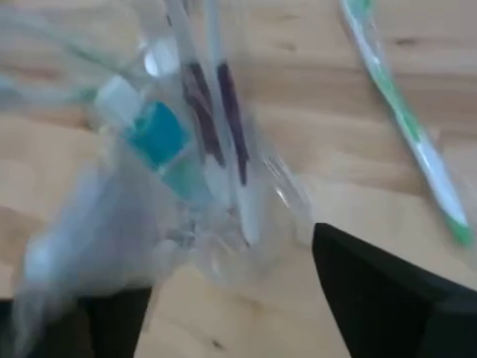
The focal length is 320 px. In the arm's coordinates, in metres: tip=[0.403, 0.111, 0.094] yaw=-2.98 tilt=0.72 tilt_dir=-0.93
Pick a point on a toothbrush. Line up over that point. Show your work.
Toothbrush: pixel (380, 76)
Going straight down, the gripper lands at: (285, 251)
Error right in the picture ≈ 0.068 m
Error up in the picture ≈ 0.110 m
Picture right, in the arm's axes = (cos(yaw), sin(yaw)) = (cos(-2.98), sin(-2.98)) = (-0.987, -0.161)
Picture up, in the arm's axes = (-sin(yaw), cos(yaw)) = (0.161, -0.987)
Move = error right × picture right + error up × picture up = 0.068 × (-0.987, -0.161) + 0.110 × (0.161, -0.987) = (-0.049, -0.120) m
Target = tip + move = (0.403, 0.111) + (-0.049, -0.120) = (0.354, -0.009) m
Length of the move = √((-0.049)² + (-0.120)²) = 0.130 m
Lined up before the move (within 0.02 m)? 0.130 ≥ 0.02, so no
